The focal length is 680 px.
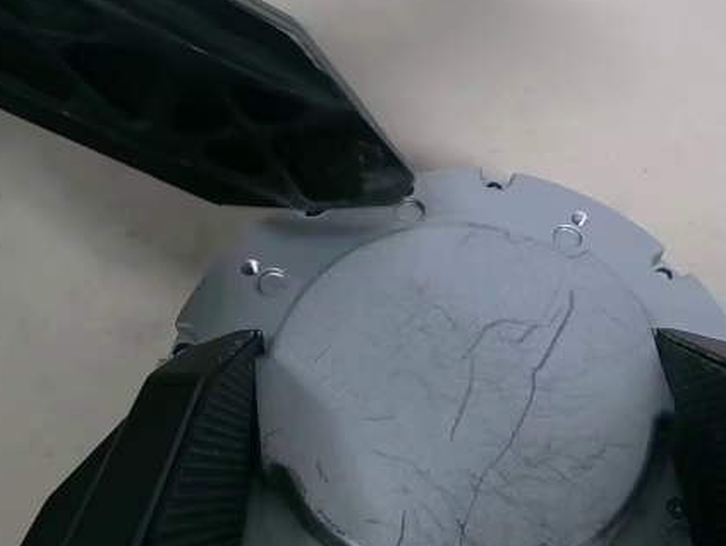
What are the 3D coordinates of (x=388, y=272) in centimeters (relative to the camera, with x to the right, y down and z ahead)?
(0.4, 0.0, 10.2)

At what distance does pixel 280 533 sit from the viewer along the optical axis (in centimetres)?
8.6

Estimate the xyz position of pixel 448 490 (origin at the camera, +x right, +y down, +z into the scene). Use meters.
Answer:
(0.011, 0.027, 0.084)

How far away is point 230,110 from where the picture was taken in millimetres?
94

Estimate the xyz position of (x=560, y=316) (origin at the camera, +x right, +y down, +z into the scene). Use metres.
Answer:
(0.028, 0.006, 0.096)

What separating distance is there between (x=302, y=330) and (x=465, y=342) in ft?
0.08

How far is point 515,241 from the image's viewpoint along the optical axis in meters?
0.10

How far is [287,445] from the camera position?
0.291 feet

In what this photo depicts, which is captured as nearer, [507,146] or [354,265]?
[354,265]

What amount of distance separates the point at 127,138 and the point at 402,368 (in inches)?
2.01

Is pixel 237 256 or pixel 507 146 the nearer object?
pixel 237 256

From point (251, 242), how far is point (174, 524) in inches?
2.14

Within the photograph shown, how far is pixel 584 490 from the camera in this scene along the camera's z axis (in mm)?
84

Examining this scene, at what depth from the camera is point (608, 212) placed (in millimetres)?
111

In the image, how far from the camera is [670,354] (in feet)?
0.30

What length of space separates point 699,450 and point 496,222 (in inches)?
1.78

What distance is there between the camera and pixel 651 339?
95 millimetres

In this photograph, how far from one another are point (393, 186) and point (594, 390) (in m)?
0.04

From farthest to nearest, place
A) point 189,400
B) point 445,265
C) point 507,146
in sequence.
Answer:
point 507,146, point 445,265, point 189,400

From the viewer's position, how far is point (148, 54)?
86 mm

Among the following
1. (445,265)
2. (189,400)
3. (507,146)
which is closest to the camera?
(189,400)

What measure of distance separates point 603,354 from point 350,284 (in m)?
0.04

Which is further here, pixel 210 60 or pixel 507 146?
pixel 507 146
